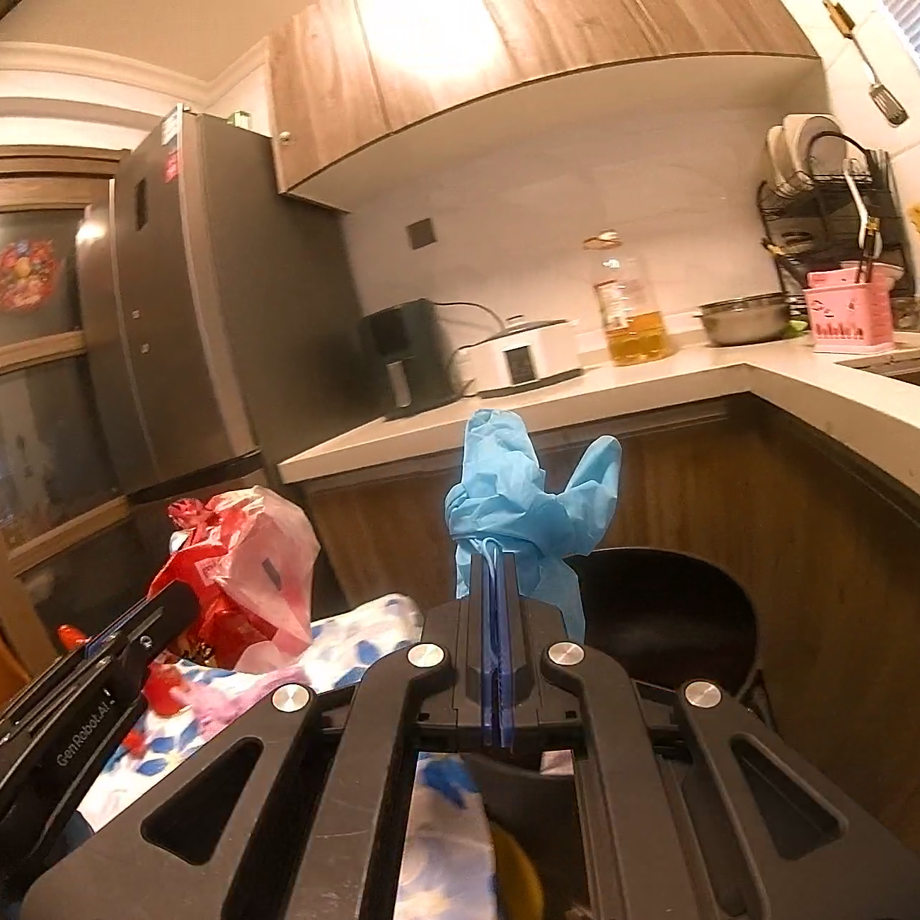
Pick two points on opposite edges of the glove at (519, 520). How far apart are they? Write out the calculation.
Real size ≈ 5.5 cm
Edge pixels: (444, 502), (601, 541)
Apparent size = sqrt((601 - 444)^2 + (541 - 502)^2) = 162 px
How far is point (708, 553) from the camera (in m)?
0.752
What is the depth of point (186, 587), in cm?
14.3
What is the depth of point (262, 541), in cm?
16.4
